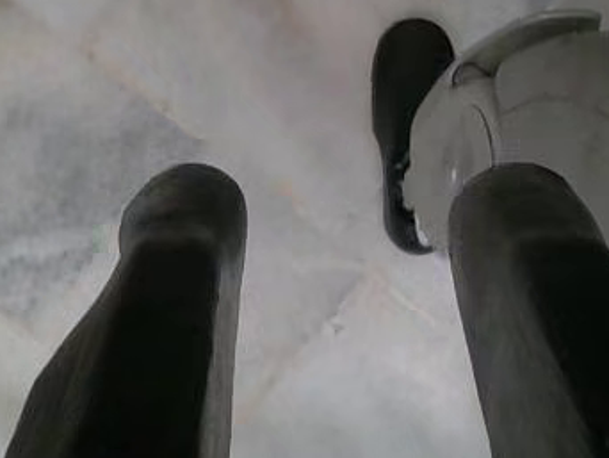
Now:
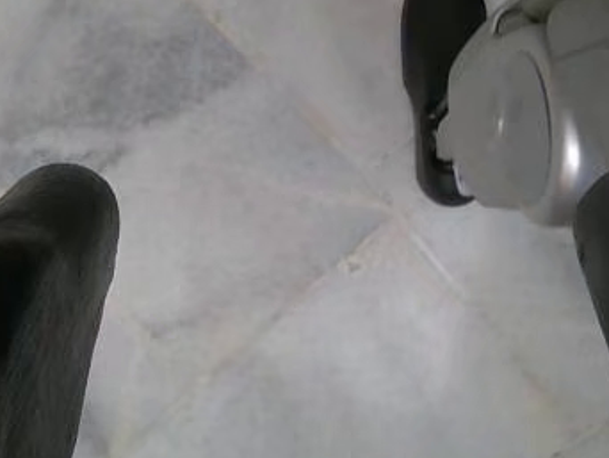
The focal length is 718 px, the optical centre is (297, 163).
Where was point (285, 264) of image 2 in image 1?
[271, 335]
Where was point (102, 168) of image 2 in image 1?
[80, 264]
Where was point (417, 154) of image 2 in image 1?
[385, 205]
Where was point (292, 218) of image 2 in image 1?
[270, 289]
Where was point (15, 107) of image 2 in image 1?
out of view
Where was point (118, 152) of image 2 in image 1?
[92, 248]
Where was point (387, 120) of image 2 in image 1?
[346, 181]
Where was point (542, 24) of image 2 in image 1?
moved
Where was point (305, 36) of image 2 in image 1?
[253, 112]
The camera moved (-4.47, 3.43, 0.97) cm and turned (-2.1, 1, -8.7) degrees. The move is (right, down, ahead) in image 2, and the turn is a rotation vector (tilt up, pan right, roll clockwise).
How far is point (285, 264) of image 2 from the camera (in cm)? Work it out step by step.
Same point in image 1: (271, 335)
Lens distortion: small
Corrected for the turn = (271, 335) rotated by (2.1, -1, 8.7) degrees = (235, 301)
Disparity in x = 235 − 285 = -50 px
Pixels from centre = 235 − 297 = -62 px
Depth = (focal length × move right − pixels from centre × move ahead) / disparity = (718 × (-4.47) − (-62) × 0.97) / (-50) = (-3209.46 − (-60.14)) / (-50) = -3149.32 / (-50) = 63.0 cm
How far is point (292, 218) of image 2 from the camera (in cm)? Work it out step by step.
Same point in image 1: (270, 289)
Lens distortion: small
Corrected for the turn = (270, 289) rotated by (2.1, -1, 8.7) degrees = (241, 256)
Disparity in x = 241 − 292 = -51 px
Pixels from centre = 241 − 297 = -56 px
Depth = (focal length × move right − pixels from centre × move ahead) / disparity = (718 × (-4.47) − (-56) × 0.97) / (-51) = (-3209.46 − (-54.32)) / (-51) = -3155.14 / (-51) = 61.9 cm
